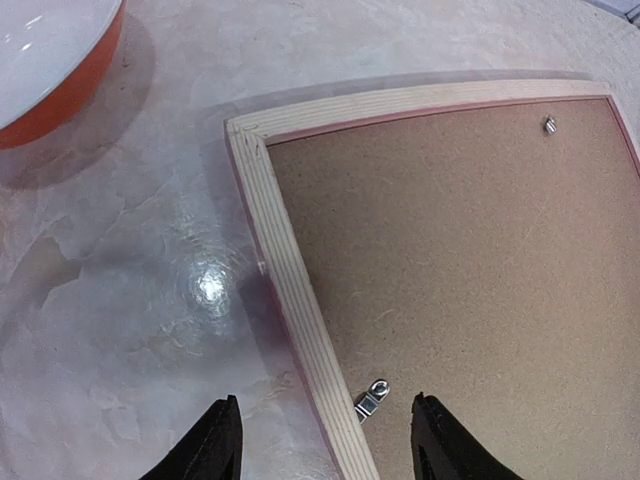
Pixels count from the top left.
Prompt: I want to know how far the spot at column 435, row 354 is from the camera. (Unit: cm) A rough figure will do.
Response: roughly 15 cm

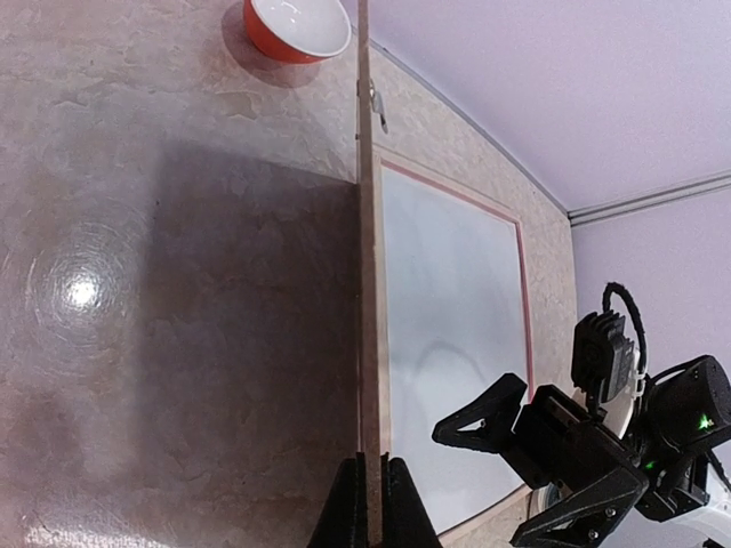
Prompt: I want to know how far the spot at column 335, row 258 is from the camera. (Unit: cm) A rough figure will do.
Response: roughly 37 cm

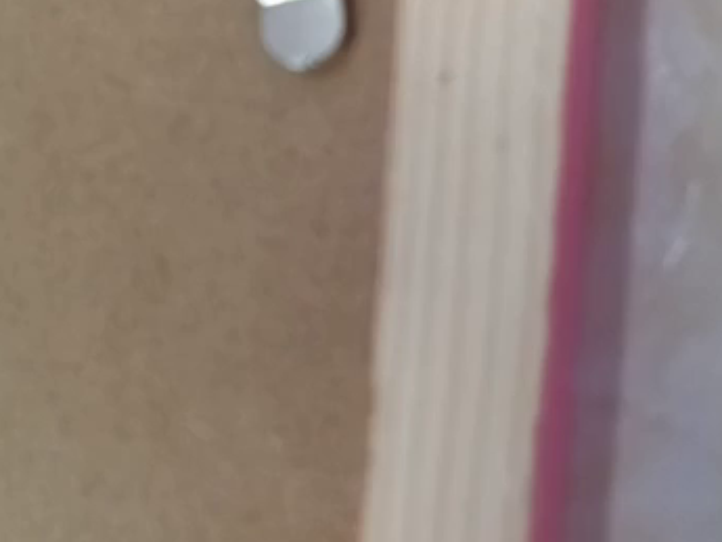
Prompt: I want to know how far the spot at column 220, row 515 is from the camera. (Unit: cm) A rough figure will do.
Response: roughly 10 cm

